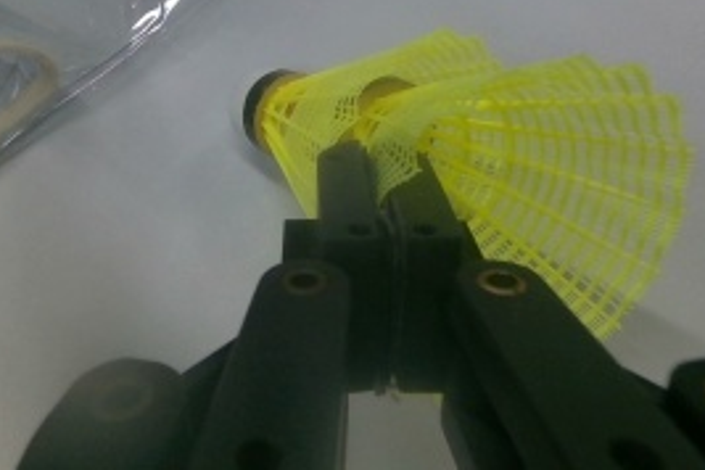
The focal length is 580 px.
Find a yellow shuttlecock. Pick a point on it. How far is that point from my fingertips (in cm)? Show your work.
Where the fingertips would meet: pixel (361, 185), depth ≈ 11.2 cm
Yellow shuttlecock: pixel (553, 143), depth ≈ 14.2 cm
Ahead = object depth - fingertip depth = 14.2 - 11.2 = 3.0 cm
Right of the fingertips ≈ 5.0 cm
Down from the fingertips ≈ -0.9 cm
Distance = √(ahead² + right² + down²) = √(3.0² + 5.0² + (-0.9)²) = 5.9 cm
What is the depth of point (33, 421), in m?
0.166
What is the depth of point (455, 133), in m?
0.151
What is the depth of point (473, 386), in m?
0.069
